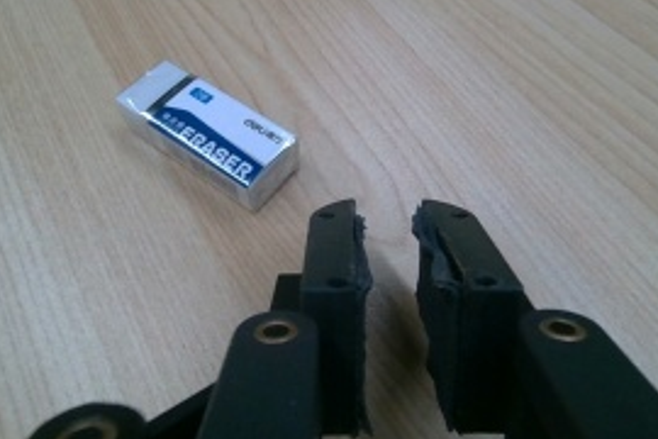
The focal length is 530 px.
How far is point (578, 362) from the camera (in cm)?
6.0
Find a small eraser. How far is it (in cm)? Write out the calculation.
Location: (186, 115)
Edges: (136, 81), (284, 180)
Span in pixels = √((284 - 136)² + (180 - 81)²) = 178 px
Actual span ≈ 4.3 cm
Depth = focal length · actual span / span in pixels = 530 · 4.3 / 178 = 12.8 cm
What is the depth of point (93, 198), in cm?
12.2
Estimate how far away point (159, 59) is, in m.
0.15
